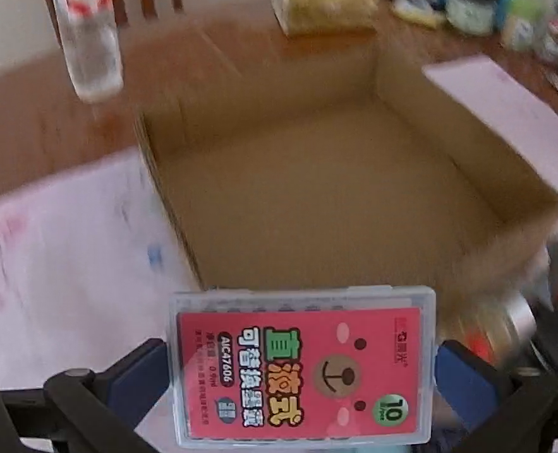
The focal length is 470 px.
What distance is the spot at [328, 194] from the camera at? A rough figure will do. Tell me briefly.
Somewhere near 38cm.
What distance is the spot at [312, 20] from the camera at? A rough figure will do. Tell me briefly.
Somewhere near 57cm.
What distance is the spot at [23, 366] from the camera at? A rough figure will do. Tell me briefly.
Somewhere near 29cm.
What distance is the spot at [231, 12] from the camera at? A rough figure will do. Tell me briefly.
Somewhere near 64cm.
